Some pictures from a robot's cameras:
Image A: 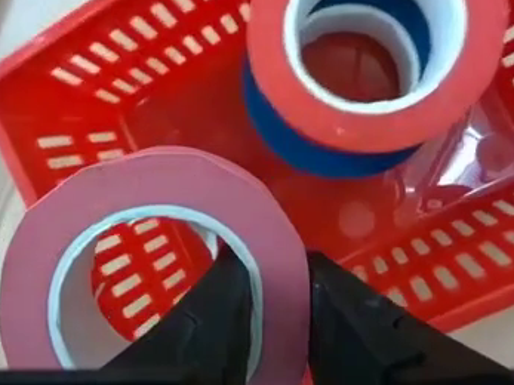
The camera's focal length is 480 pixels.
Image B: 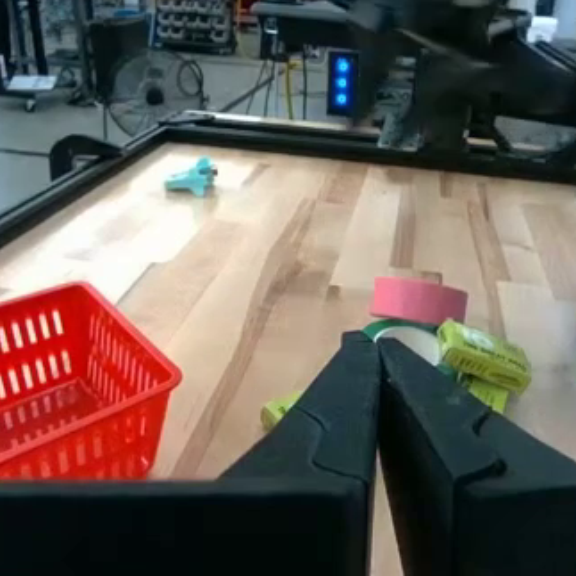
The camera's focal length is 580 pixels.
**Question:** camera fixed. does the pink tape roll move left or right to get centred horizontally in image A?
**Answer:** right

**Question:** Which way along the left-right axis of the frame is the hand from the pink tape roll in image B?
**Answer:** left

